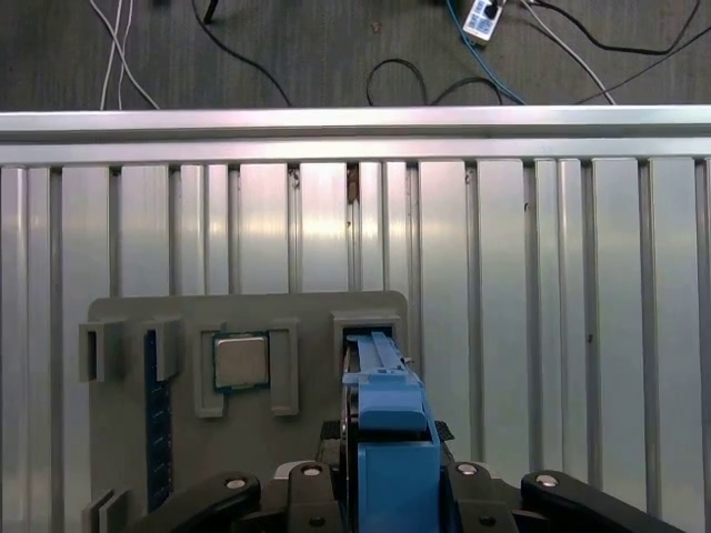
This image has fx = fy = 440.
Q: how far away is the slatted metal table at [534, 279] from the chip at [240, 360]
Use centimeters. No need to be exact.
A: 20 cm.
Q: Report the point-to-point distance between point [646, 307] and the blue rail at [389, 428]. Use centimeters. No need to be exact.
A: 26 cm.
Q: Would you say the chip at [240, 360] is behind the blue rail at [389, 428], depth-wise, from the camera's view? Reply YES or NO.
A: YES.
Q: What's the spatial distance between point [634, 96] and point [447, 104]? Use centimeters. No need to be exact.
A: 51 cm.
